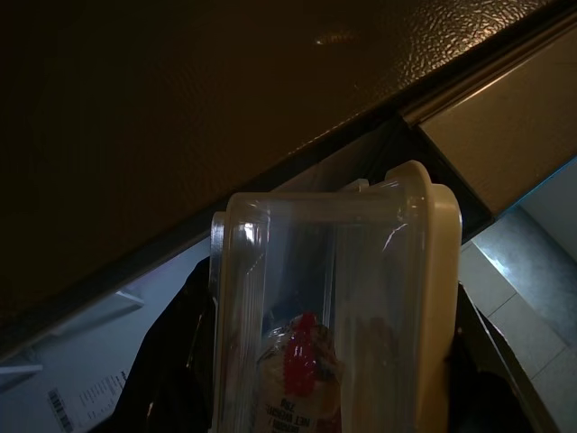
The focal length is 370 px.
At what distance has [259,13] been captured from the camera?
0.19 metres

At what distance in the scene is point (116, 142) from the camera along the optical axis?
0.16m

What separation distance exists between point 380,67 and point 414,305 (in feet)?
0.51

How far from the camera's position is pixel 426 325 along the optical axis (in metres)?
0.07

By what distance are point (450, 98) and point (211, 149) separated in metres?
0.13

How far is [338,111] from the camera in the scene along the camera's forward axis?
7.10 inches

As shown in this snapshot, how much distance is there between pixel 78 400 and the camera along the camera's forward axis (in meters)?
0.57

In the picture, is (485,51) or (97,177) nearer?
(97,177)

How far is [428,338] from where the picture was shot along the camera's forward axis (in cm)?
6.9

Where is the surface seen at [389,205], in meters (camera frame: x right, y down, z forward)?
(0.021, -0.002, 0.078)

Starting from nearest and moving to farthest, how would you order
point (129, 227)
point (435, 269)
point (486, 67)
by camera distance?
point (435, 269) < point (129, 227) < point (486, 67)

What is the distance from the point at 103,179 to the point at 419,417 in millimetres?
148

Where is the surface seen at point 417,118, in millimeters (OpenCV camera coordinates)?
(66, -50, 189)

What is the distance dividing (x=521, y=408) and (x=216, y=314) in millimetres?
60

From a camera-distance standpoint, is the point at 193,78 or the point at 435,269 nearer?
the point at 435,269

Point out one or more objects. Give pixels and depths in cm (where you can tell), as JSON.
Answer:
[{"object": "red cap", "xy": [302, 353], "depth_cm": 8.3}, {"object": "clear box", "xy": [334, 307]}]

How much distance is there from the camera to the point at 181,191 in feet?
0.52

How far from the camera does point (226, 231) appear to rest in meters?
0.09
